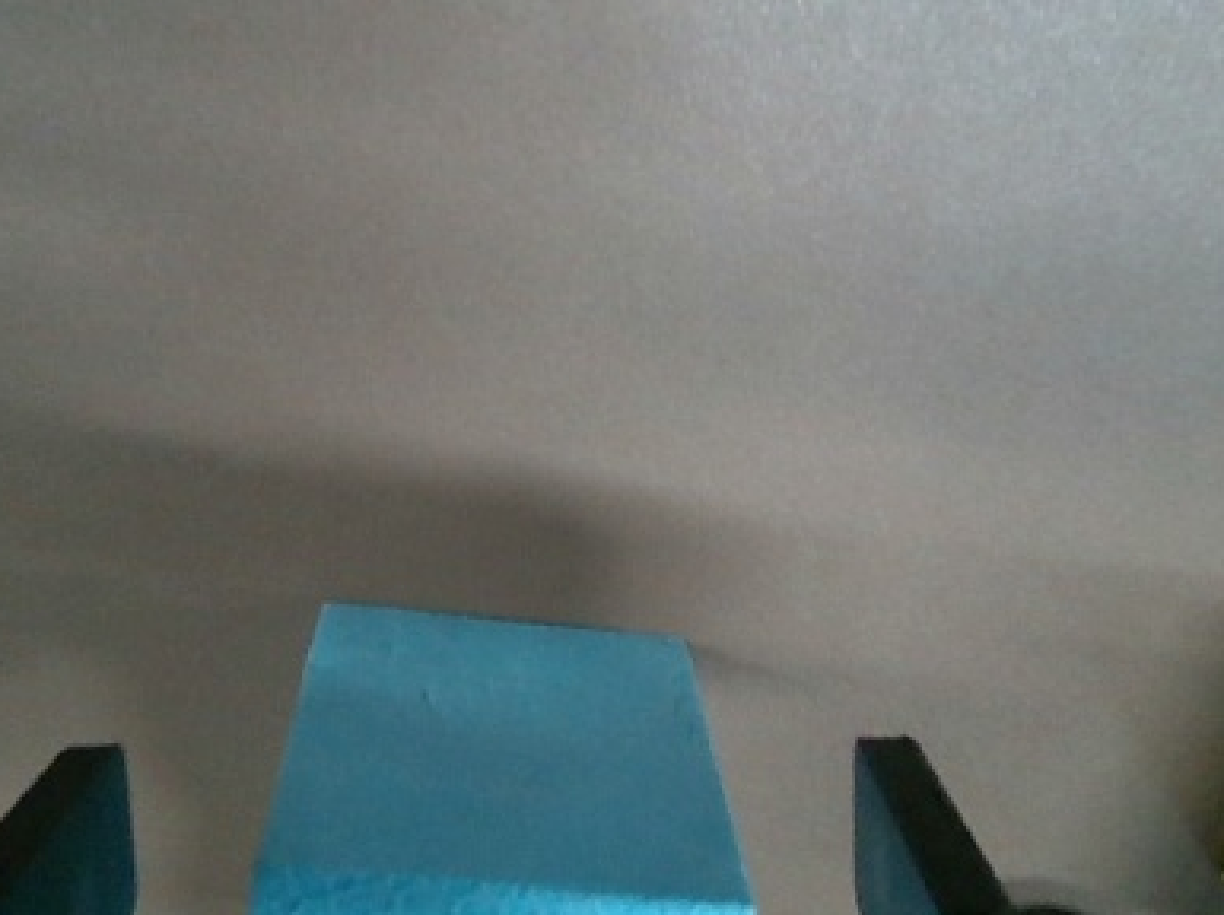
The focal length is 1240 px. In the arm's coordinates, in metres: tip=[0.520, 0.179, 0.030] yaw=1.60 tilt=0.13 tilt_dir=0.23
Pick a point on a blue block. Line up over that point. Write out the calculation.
Blue block: pixel (500, 875)
Spot straight below the gripper: (495, 757)
Error right in the image ≈ 0.001 m
Error up in the image ≈ 0.003 m
Image right, in the arm's axes = (cos(yaw), sin(yaw)) = (cos(1.60), sin(1.60)) = (-0.029, 1.000)
Image up, in the arm's axes = (-sin(yaw), cos(yaw)) = (-1.000, -0.029)
Move = error right × image right + error up × image up = 0.001 × (-0.029, 1.000) + 0.003 × (-1.000, -0.029) = (-0.003, 0.001) m
Goal = tip + move = (0.520, 0.179) + (-0.003, 0.001) = (0.517, 0.180) m
Length of the move = √((-0.003)² + 0.001²) = 0.003 m
Lined up already (within 0.02 m)? 0.003 < 0.02, so yes
